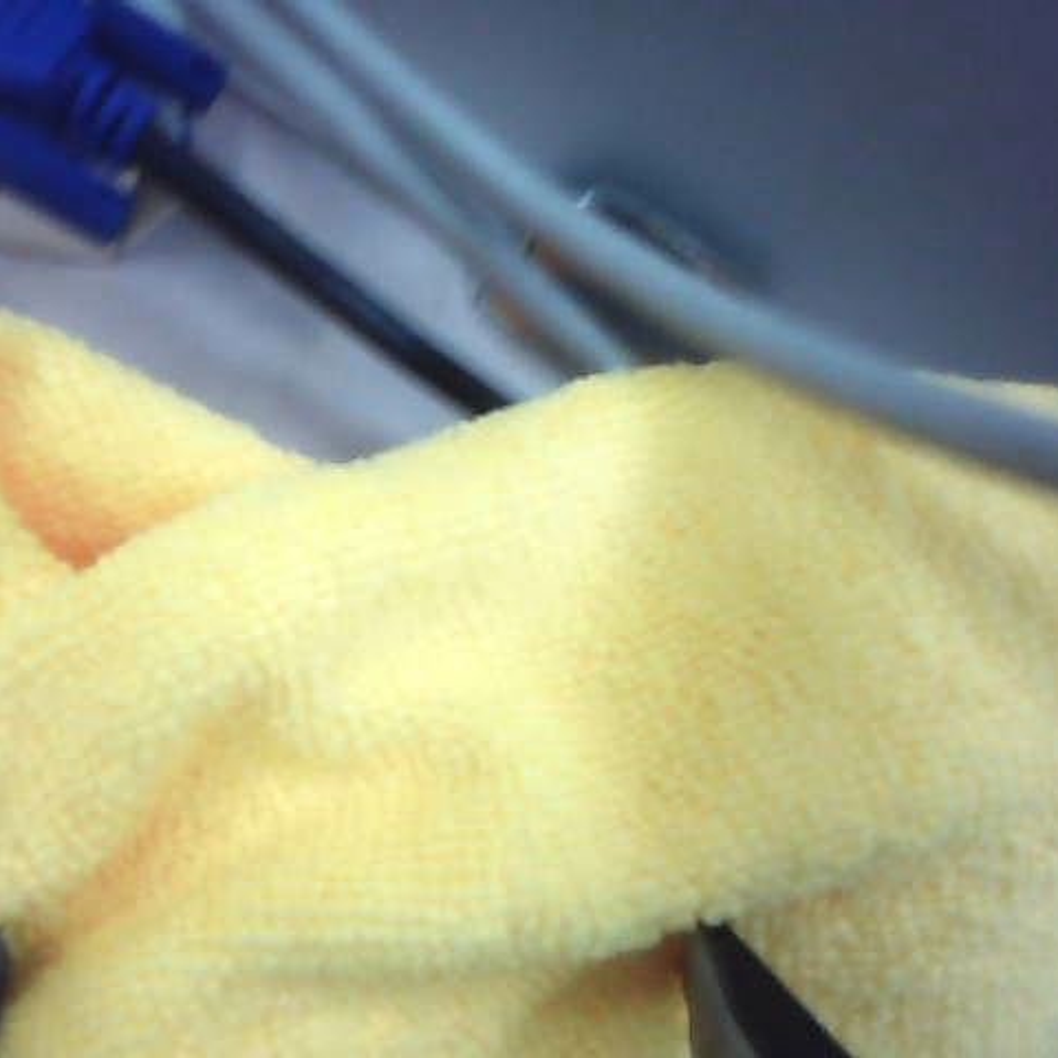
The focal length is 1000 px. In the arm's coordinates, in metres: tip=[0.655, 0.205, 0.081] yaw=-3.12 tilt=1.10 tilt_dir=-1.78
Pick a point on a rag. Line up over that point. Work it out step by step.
Rag: at (422, 660)
Where the gripper would land: (337, 915)
Offset right in the picture ≈ 0.002 m
Offset up in the picture ≈ 0.022 m
Picture right, in the arm's axes = (cos(yaw), sin(yaw)) = (cos(-3.12), sin(-3.12)) = (-1.000, -0.022)
Picture up, in the arm's axes = (-sin(yaw), cos(yaw)) = (0.022, -1.000)
Move = offset right × picture right + offset up × picture up = 0.002 × (-1.000, -0.022) + 0.022 × (0.022, -1.000) = (-0.002, -0.022) m
Goal = tip + move = (0.655, 0.205) + (-0.002, -0.022) = (0.653, 0.183) m
Length of the move = √((-0.002)² + (-0.022)²) = 0.022 m
Lined up already (within 0.02 m)? 0.022 ≥ 0.02, so no
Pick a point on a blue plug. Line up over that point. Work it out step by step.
Blue plug: at (3, 100)
Where the gripper would land: (337, 915)
Offset right in the picture ≈ -0.047 m
Offset up in the picture ≈ 0.080 m
Picture right, in the arm's axes = (cos(yaw), sin(yaw)) = (cos(-3.12), sin(-3.12)) = (-1.000, -0.022)
Picture up, in the arm's axes = (-sin(yaw), cos(yaw)) = (0.022, -1.000)
Move = offset right × picture right + offset up × picture up = -0.047 × (-1.000, -0.022) + 0.080 × (0.022, -1.000) = (0.049, -0.079) m
Goal = tip + move = (0.655, 0.205) + (0.049, -0.079) = (0.704, 0.126) m
Length of the move = √(0.049² + (-0.079)²) = 0.093 m
Lined up already (within 0.02 m)? 0.093 ≥ 0.02, so no
